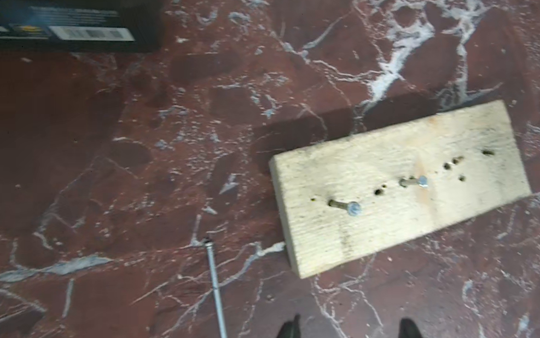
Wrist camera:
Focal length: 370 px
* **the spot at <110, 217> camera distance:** 0.285 m
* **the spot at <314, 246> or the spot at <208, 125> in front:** The spot at <314, 246>
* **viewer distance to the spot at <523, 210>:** 0.312 m
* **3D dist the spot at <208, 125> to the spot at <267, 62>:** 0.067 m
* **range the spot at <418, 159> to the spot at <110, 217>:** 0.221 m
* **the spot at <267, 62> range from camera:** 0.304 m
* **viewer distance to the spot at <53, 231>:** 0.282 m
